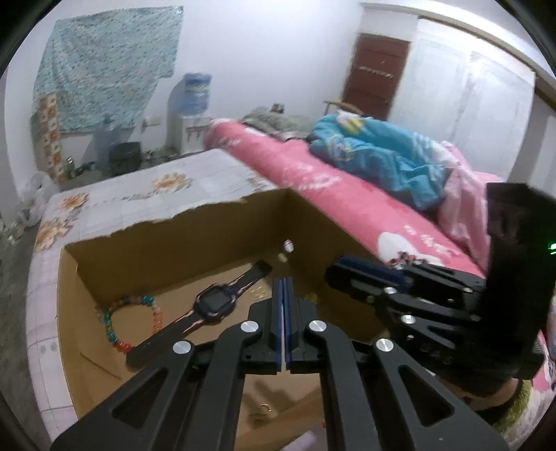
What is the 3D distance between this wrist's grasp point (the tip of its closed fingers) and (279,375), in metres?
0.141

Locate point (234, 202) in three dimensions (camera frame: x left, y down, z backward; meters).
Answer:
(0.053, -0.037, -0.250)

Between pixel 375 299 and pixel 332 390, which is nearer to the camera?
pixel 332 390

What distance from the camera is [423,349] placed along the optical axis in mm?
68

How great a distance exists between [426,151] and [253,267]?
707mm

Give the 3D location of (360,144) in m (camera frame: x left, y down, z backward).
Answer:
(-0.277, -0.304, -0.641)

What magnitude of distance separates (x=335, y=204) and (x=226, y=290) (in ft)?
0.994

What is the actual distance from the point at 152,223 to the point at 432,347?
243 mm

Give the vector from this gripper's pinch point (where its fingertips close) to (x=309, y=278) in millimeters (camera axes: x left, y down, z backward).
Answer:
(-47, 32, -180)

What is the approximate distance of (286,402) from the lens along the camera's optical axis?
0.577ft

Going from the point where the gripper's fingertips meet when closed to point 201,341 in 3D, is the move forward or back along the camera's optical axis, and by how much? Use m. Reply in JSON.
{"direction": "forward", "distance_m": 0.081}

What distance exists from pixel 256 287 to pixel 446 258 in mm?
444

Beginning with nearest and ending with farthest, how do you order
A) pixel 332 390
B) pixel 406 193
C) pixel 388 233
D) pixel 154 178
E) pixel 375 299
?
pixel 332 390, pixel 375 299, pixel 388 233, pixel 154 178, pixel 406 193

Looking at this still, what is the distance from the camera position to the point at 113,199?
37.5 centimetres

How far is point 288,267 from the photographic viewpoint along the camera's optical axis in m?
0.329

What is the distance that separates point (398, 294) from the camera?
0.106 meters

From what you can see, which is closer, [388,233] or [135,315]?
[135,315]

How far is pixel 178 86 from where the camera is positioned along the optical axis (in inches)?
55.07

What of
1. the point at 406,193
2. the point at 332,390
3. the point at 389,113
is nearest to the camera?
the point at 332,390

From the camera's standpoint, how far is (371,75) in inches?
80.13

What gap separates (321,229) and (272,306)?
0.186 meters

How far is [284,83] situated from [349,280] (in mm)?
2505

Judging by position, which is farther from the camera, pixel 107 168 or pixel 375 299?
pixel 107 168

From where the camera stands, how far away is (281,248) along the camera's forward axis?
0.349 metres

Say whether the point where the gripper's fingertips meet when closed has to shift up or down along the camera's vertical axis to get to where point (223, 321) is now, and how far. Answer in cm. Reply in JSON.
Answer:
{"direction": "down", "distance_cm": 7.2}

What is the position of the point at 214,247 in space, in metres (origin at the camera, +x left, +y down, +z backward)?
(0.083, 0.018, -0.269)

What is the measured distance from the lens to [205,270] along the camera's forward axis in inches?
11.18
